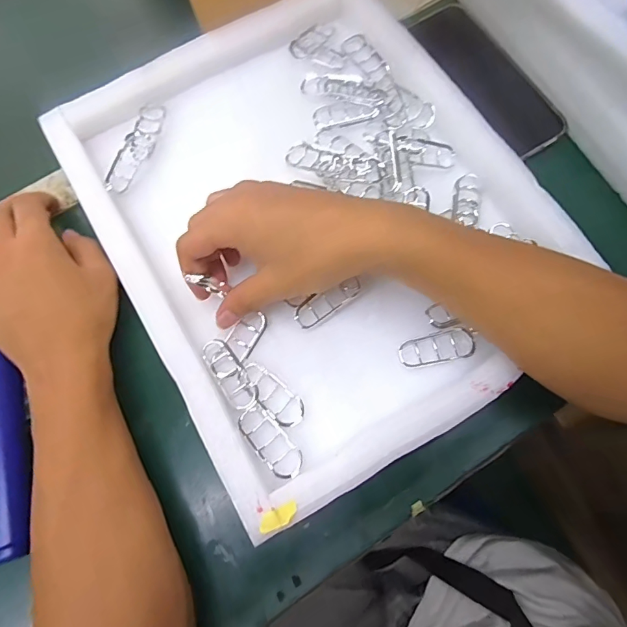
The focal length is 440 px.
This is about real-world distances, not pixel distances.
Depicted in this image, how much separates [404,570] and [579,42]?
51.3 centimetres

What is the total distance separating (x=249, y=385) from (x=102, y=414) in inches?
3.73

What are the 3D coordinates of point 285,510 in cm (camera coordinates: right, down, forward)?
(-1.6, 11.4, 25.8)

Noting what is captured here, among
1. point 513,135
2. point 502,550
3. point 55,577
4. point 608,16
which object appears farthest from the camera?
point 502,550

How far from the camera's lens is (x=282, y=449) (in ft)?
0.936

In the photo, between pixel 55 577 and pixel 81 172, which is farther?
pixel 81 172

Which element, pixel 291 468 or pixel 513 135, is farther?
pixel 513 135

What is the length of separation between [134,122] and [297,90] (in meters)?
0.135

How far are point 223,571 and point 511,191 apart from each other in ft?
1.082

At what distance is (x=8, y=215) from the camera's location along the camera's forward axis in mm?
325

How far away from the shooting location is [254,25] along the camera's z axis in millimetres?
367

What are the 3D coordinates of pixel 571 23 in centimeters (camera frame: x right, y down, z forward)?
(18.5, -20.8, 30.3)

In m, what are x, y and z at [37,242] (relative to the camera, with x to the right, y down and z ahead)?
(-0.188, -0.049, 0.311)

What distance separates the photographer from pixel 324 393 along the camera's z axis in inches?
11.67

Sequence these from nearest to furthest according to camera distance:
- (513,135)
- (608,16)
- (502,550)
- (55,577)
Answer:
(55,577) < (608,16) < (513,135) < (502,550)

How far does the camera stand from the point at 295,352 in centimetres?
30.5

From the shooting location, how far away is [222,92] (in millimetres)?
370

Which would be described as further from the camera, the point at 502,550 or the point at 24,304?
the point at 502,550

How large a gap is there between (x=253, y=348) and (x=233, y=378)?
0.079 ft

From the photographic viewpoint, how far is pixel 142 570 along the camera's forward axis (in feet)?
0.846

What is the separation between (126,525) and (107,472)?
0.034m

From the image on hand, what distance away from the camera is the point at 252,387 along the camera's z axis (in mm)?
298

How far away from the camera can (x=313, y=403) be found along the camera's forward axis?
29.5 cm
